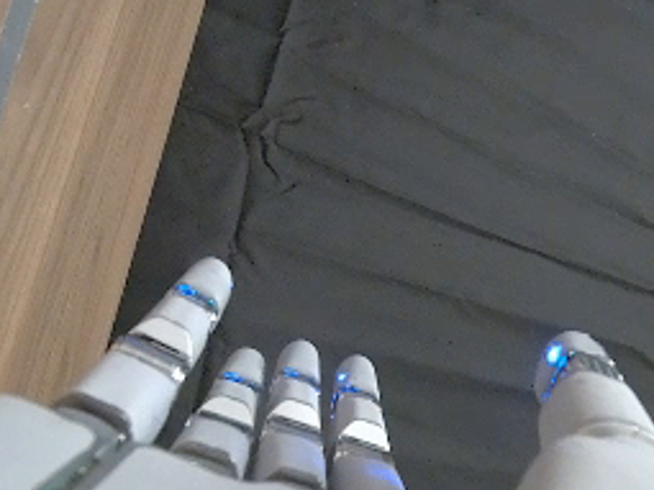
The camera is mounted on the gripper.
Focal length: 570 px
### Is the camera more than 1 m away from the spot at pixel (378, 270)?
nope

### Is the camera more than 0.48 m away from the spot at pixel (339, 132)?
yep

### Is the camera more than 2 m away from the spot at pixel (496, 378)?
nope

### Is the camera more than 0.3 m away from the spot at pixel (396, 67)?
yep

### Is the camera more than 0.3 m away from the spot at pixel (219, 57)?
yep

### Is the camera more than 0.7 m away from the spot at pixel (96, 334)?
nope

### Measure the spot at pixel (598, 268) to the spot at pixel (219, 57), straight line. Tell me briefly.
Roughly 0.527 m in a straight line.

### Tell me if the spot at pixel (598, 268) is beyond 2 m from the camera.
nope

